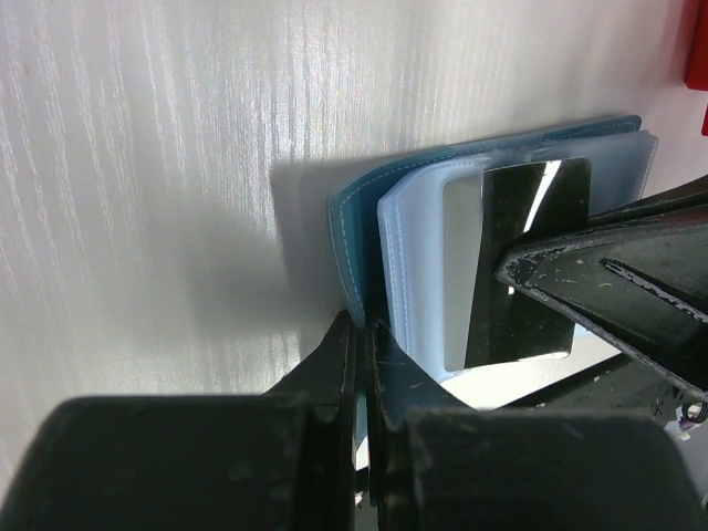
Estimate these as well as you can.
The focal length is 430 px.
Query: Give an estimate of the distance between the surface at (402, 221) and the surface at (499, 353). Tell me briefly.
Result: About 3.3 inches, straight-line.
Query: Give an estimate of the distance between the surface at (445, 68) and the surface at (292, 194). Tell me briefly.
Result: About 2.4 inches, straight-line.
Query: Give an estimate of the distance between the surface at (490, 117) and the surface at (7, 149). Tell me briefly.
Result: About 5.2 inches, straight-line.
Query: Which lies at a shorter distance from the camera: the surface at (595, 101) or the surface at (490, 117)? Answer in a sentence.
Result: I'd say the surface at (490, 117).
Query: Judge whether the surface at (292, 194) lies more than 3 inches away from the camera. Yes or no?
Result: Yes
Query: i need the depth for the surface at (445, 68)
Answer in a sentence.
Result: The depth is 5.1 inches.
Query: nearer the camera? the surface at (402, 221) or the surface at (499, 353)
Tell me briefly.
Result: The surface at (402, 221), it seems.
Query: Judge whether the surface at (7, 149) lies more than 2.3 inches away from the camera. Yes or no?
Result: Yes
